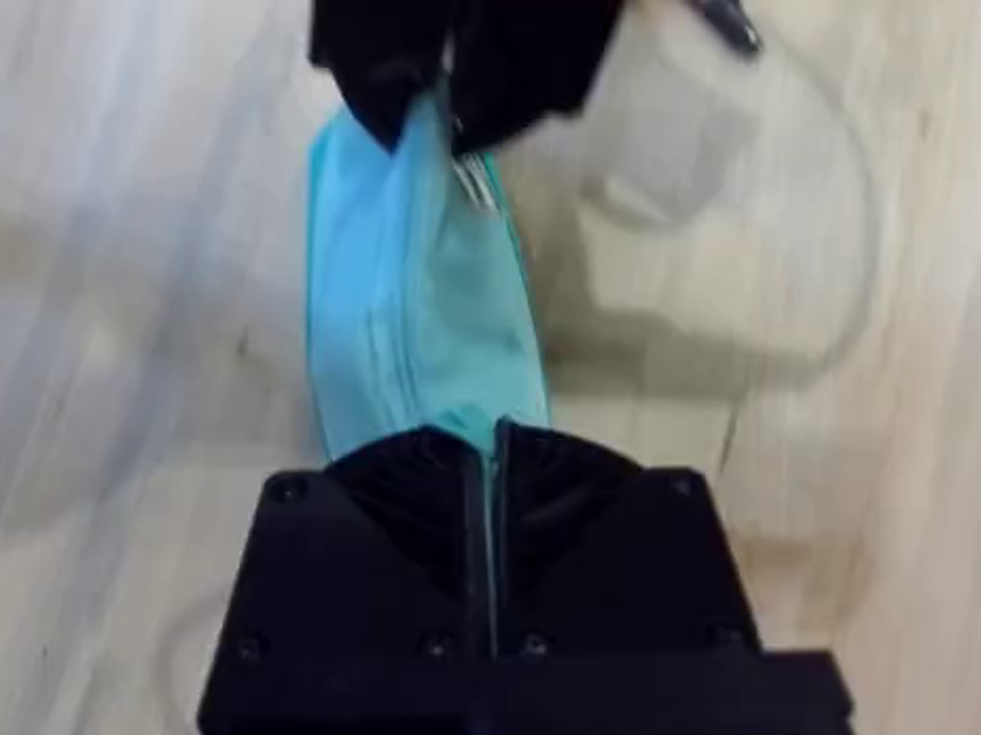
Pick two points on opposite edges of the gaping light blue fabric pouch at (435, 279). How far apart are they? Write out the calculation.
Actual size ≈ 8.3 cm
Edge pixels: (308, 299), (522, 266)
Size in pixels = sqrt((522 - 308)^2 + (299 - 266)^2) = 217 px
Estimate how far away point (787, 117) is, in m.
0.357
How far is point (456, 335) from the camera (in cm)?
25.7
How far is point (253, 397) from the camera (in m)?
0.327
